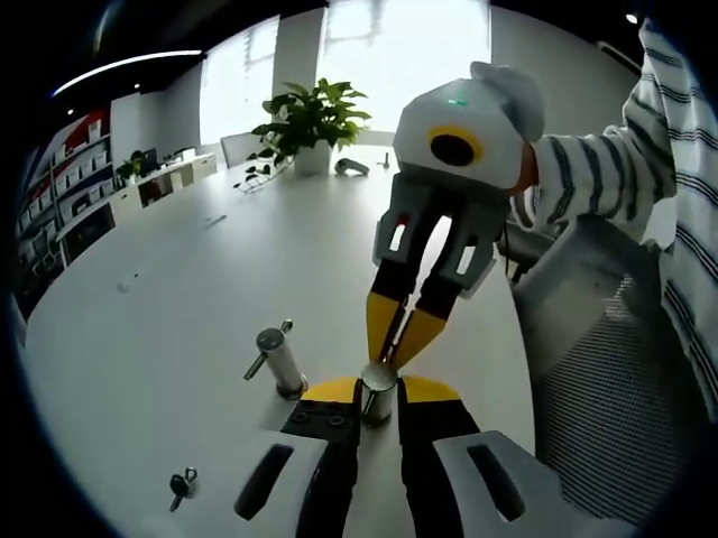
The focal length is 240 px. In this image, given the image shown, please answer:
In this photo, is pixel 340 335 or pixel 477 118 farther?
pixel 340 335

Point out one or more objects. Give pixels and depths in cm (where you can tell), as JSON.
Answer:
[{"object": "potted plant", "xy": [314, 118], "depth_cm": 64.7}, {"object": "loose cotter pin", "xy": [180, 485]}]

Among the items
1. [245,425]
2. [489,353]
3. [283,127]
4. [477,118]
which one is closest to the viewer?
[477,118]

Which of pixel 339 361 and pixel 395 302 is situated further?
pixel 339 361

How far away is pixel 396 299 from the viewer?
0.142m

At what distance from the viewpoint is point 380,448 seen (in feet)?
0.449

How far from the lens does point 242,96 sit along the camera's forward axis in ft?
7.368

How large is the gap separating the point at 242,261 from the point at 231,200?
360 mm

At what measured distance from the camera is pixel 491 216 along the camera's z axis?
0.135 m

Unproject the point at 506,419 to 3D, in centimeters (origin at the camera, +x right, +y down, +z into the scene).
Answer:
(11.0, 12.2, 15.1)

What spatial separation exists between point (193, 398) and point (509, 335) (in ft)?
1.058

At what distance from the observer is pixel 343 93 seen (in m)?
0.624

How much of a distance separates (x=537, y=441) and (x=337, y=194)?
24.36 inches

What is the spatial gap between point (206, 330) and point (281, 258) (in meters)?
0.153

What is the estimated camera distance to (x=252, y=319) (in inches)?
8.90

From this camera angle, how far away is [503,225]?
0.135m

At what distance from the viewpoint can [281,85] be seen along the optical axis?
6.515 feet

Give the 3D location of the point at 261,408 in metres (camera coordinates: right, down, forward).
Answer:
(-0.090, 0.106, 0.151)
